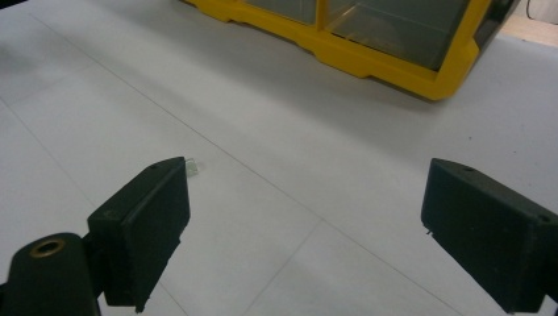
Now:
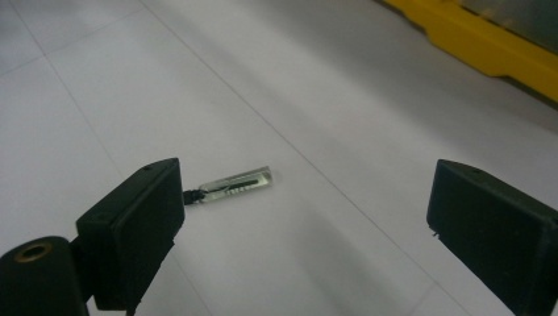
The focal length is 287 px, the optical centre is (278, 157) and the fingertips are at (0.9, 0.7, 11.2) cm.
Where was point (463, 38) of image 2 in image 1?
[338, 54]
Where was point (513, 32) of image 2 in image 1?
[370, 47]
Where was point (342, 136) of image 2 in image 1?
[254, 133]
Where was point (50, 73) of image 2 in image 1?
[12, 118]
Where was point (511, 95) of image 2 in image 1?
[377, 89]
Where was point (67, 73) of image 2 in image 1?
[28, 116]
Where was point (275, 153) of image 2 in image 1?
[200, 150]
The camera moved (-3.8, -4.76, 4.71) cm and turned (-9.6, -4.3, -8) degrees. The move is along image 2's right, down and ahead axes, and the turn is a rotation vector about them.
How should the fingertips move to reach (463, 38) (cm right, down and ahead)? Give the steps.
Match in image 1: (338, 54)
Lens distortion: small
With the camera's turn undone = (338, 54) rotated by (9.6, 4.3, 8) degrees = (385, 5)
Disparity in x = 385 − 463 = -78 px
Pixels from centre = 385 − 278 = 107 px
Depth = (focal length × move right − pixels from centre × move ahead) / disparity = (287 × (-3.8) − 107 × 4.71) / (-78) = (-1090.6 − 503.97) / (-78) = -1594.57 / (-78) = 20.4 cm
Right of the camera ≈ 13.3 cm
Down from the camera ≈ -8.5 cm
From the fingertips = (right, down, depth) − fingertips = (13.3, -8.5, 20.4) − (0.9, 0.7, 11.2) = (12.4, -9.2, 9.2) cm
Would the fingertips close on that exact spot? no
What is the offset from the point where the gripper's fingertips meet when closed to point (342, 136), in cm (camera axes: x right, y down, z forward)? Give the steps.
Match in image 1: (254, 133)
Lens distortion: small
With the camera's turn undone = (254, 133) rotated by (9.6, 4.3, 8) degrees = (282, 82)
Disparity in x = 282 − 342 = -60 px
Pixels from centre = 282 − 278 = 4 px
Depth = (focal length × move right − pixels from centre × move ahead) / disparity = (287 × (-3.8) − 4 × 4.71) / (-60) = (-1090.6 − 18.84) / (-60) = -1109.44 / (-60) = 18.5 cm
Right of the camera = (x − centre x) × depth / focal length = (342 − 278) × 18.5 / 287 = 4.1 cm
Down from the camera = (y − centre y) × depth / focal length = (136 − 157) × 18.5 / 287 = -1.4 cm
From the fingertips = (right, down, depth) − fingertips = (4.1, -1.4, 18.5) − (0.9, 0.7, 11.2) = (3.2, -2.1, 7.3) cm
Would the fingertips close on that exact spot? no
